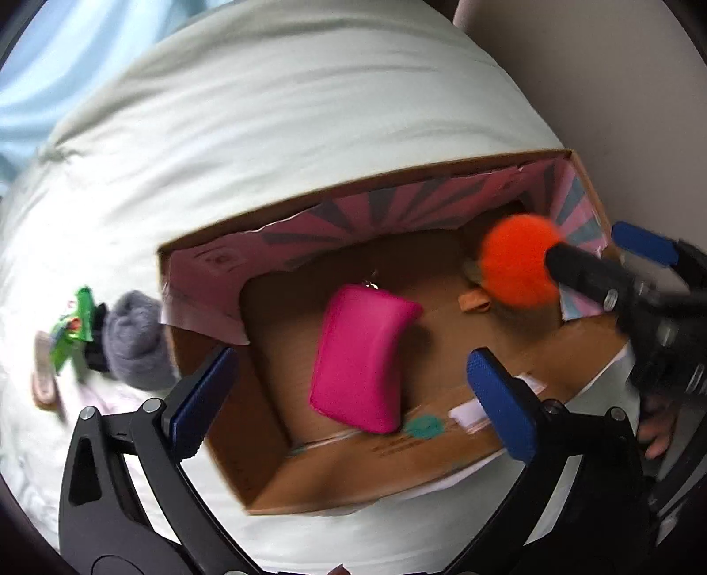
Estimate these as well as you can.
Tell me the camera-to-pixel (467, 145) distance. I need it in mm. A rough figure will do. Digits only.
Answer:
251
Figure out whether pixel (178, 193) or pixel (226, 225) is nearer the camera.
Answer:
pixel (226, 225)
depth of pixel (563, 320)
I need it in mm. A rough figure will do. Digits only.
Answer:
207
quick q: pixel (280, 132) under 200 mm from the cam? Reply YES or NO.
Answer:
NO
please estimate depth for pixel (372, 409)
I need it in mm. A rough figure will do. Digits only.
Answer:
158
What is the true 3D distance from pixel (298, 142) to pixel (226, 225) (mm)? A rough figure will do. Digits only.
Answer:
156
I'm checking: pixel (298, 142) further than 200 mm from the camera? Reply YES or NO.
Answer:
YES
